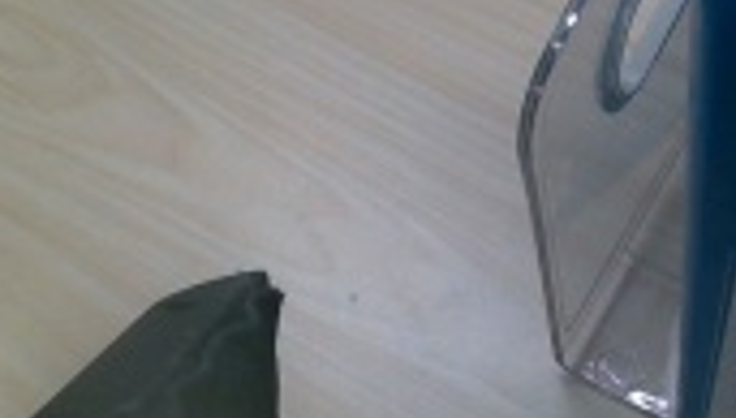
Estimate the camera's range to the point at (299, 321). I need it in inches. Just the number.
12.9
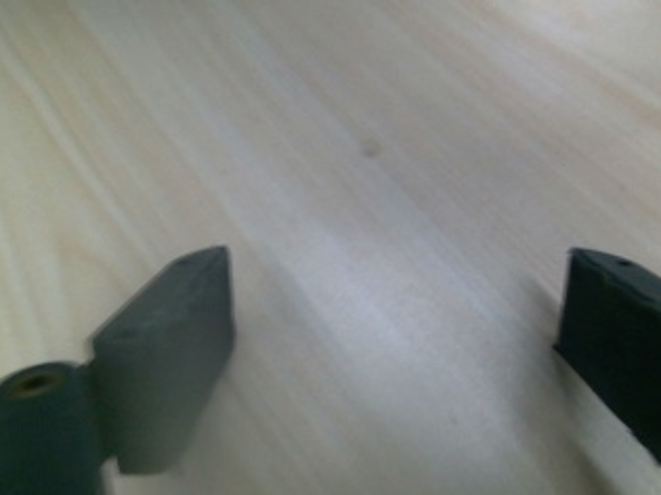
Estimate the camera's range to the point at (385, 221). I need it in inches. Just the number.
4.7
